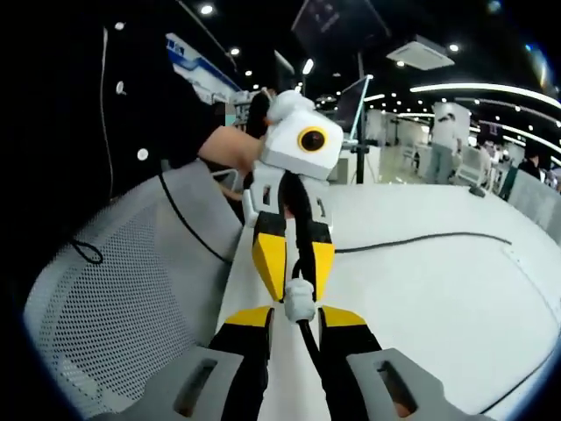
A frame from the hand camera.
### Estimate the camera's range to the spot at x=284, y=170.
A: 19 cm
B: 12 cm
A

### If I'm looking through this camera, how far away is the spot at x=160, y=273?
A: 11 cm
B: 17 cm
B

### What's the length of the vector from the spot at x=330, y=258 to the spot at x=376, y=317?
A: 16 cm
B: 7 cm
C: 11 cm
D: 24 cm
C

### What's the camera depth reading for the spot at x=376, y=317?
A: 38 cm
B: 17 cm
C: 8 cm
B

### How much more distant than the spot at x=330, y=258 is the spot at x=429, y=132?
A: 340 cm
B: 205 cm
A

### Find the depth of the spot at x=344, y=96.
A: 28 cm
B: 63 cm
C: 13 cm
B

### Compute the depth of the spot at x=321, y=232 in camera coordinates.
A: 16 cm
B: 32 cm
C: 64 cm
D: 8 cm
A

